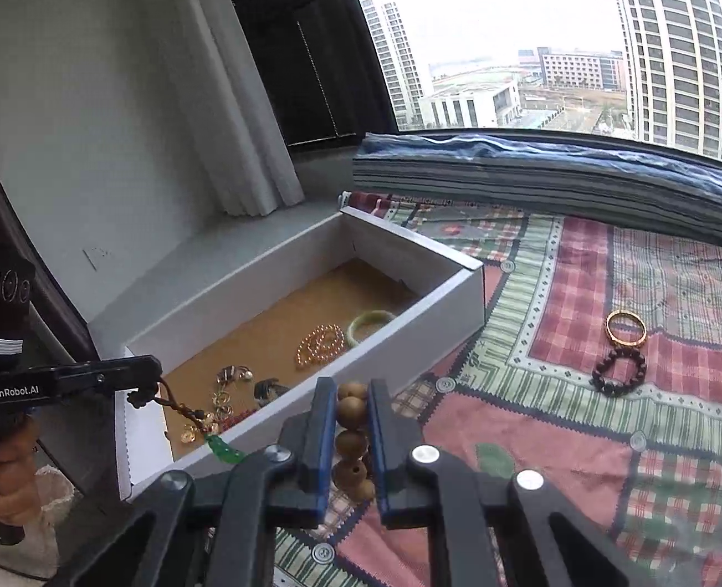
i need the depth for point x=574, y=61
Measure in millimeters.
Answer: About 503 mm
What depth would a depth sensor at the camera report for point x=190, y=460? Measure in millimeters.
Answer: About 274 mm
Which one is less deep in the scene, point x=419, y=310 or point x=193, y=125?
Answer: Point x=419, y=310
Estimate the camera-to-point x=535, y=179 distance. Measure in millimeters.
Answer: About 584 mm
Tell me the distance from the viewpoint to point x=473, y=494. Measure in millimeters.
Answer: About 64 mm
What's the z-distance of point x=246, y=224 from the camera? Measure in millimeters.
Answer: About 1027 mm
